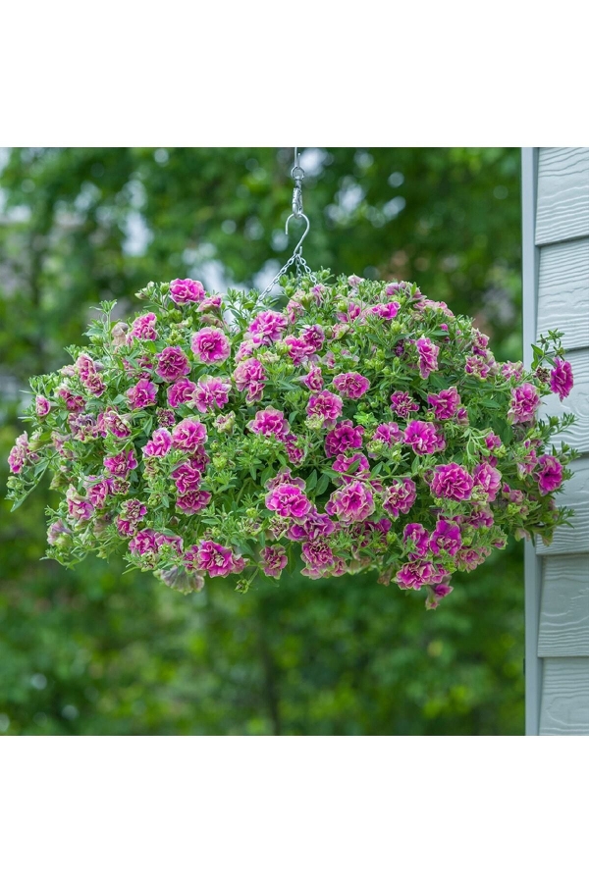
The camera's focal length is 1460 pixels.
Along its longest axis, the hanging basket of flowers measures 0.55 metres.
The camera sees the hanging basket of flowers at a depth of 1.40 metres.
